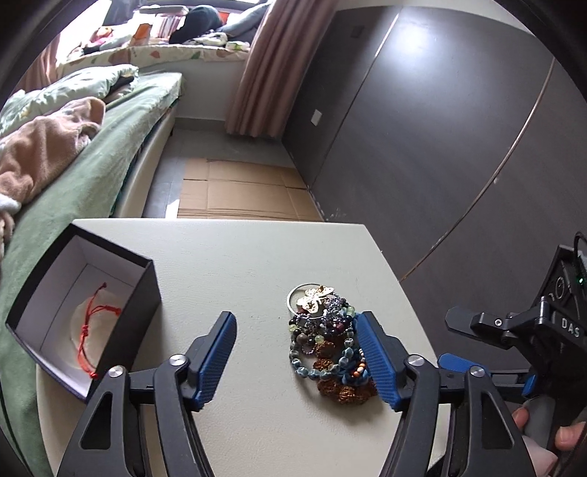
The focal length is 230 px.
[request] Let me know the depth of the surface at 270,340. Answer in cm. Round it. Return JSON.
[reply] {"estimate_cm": 19}
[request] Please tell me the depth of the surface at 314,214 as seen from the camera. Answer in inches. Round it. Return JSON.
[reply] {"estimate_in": 45}
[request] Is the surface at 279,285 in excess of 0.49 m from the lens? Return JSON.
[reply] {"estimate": false}
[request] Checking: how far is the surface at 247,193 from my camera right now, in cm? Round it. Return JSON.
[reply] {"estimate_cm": 108}
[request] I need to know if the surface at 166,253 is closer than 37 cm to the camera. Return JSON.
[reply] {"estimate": true}
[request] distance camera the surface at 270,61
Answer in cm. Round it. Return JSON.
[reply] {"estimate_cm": 110}
